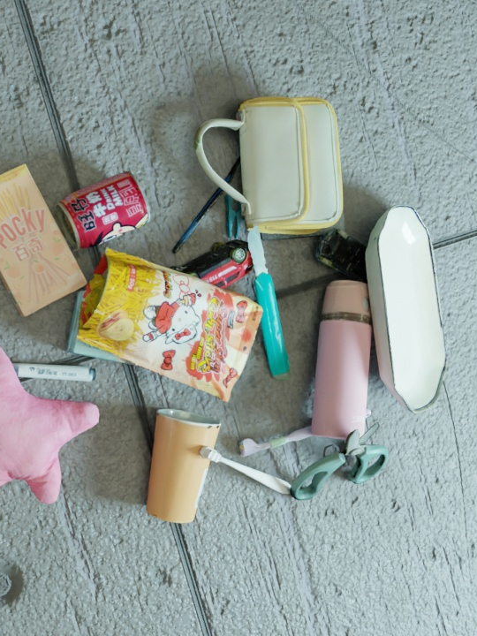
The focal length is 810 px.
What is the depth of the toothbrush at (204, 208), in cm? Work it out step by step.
Opposite edges: (240, 160), (174, 253)
Real size across the view ≈ 14.2 cm
Apparent size = √((240 − 174)² + (253 − 160)²) = 114 px
Depth = focal length × real size / apparent size = 810 × 14.2 / 114 = 100.9 cm
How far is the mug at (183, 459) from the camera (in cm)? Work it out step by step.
Opposite edges: (189, 412), (160, 519)
Real size across the view ≈ 13.2 cm
Apparent size = √((189 − 160)² + (519 − 412)²) = 111 px
Depth = focal length × real size / apparent size = 810 × 13.2 / 111 = 96.3 cm
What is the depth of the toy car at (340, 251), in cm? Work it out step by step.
Opposite edges: (315, 244), (366, 275)
Real size across the view ≈ 7.6 cm
Apparent size = √((366 − 315)² + (275 − 244)²) = 60 px
Depth = focal length × real size / apparent size = 810 × 7.6 / 60 = 102.6 cm
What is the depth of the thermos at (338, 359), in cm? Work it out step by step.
Opposite edges: (350, 280), (336, 439)
Real size across the view ≈ 20.3 cm
Apparent size = √((350 − 336)² + (439 − 280)²) = 160 px
Depth = focal length × real size / apparent size = 810 × 20.3 / 160 = 102.8 cm
